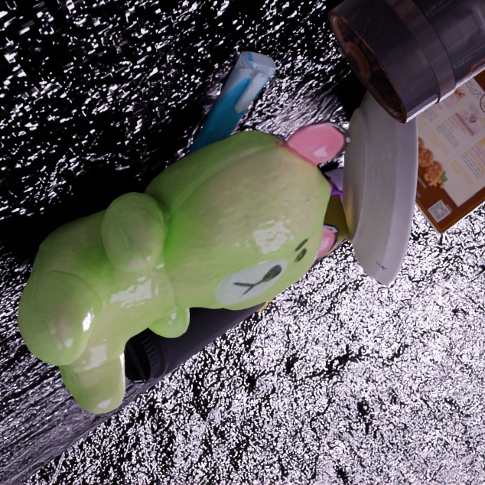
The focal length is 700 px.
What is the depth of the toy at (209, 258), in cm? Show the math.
Opposite edges: (33, 354), (345, 136)
Physical size ~ 22.5 cm
Size in pixels = sqrt((345 - 33)**2 + (354 - 136)**2) = 381 px
Depth = focal length * physical size / size in pixels = 700 * 22.5 / 381 = 41.3 cm
